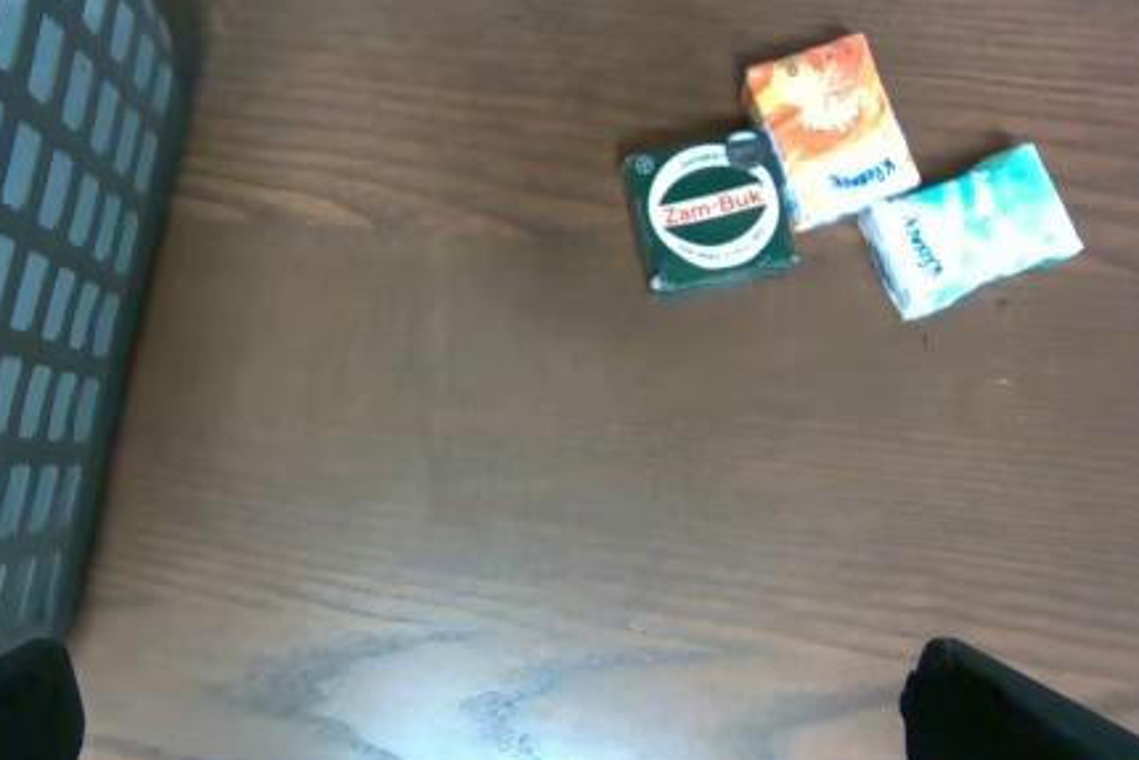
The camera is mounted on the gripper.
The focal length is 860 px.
If the orange packet at pixel <814, 91> were slid straight up to the top edge of the photo, would it still be in the right half? yes
With a dark bar growing down from the image's top, would the teal packet at pixel <981, 226> stay uncovered longer than the orange packet at pixel <814, 91>? yes
